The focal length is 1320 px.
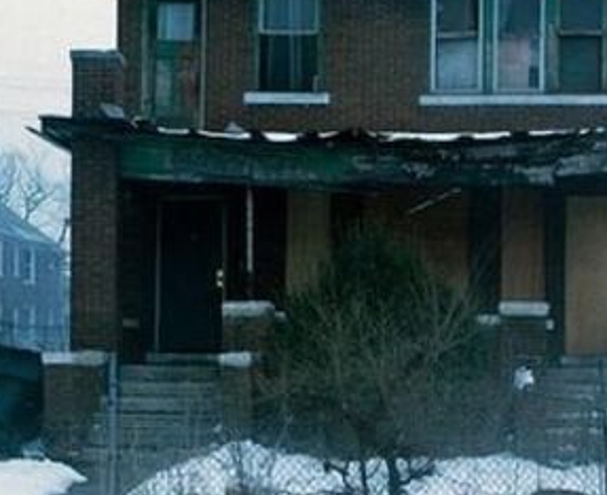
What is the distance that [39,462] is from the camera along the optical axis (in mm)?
15556

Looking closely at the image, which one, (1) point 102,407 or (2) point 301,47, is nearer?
(1) point 102,407

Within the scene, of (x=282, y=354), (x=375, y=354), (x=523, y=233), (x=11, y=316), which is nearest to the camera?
(x=375, y=354)

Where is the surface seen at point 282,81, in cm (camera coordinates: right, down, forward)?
(-31, -251, 2000)

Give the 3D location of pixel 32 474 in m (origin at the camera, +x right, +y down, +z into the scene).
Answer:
(-2.90, 2.44, 14.47)

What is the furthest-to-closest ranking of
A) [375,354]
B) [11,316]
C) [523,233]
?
1. [11,316]
2. [523,233]
3. [375,354]

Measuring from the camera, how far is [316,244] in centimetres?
1926

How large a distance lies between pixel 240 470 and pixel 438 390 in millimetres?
2325

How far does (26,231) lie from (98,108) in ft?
153

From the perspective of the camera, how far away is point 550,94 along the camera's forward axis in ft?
63.5

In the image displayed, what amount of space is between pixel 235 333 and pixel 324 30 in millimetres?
5854

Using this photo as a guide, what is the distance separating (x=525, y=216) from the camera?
19217 mm

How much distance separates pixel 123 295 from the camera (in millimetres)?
19182

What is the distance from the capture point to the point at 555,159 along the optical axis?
1677 cm

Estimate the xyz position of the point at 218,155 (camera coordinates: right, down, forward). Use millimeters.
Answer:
(-1069, -1173, 16940)

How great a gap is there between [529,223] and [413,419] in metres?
8.54

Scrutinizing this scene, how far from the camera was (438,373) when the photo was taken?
540 inches

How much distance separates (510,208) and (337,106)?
2.99m

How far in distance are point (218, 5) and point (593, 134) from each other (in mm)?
6244

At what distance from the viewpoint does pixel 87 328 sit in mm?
17462

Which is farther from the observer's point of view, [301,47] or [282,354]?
[301,47]

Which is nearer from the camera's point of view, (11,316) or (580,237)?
(580,237)

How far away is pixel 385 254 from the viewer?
15214 mm
